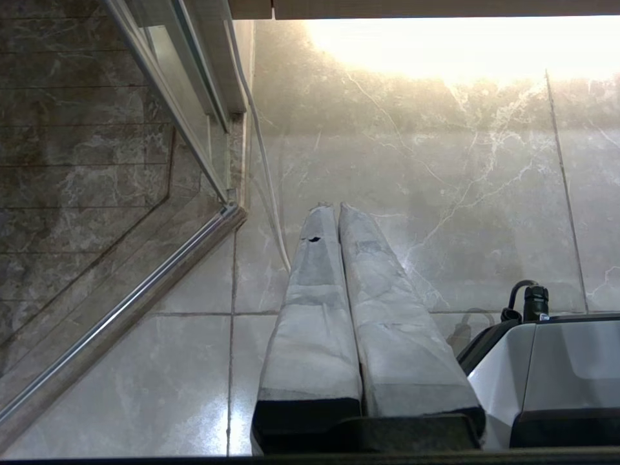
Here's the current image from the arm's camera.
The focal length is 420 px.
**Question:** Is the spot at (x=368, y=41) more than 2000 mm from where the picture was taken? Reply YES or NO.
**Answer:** NO

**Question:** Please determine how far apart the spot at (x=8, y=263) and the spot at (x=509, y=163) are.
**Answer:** ~88.7 cm

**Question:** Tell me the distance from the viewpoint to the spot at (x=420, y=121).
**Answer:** ~79.2 cm

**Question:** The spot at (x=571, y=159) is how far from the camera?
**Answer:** ~77.5 cm

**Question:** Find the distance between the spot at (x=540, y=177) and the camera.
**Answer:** ~76.5 cm

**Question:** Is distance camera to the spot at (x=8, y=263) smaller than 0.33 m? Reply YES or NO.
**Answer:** NO

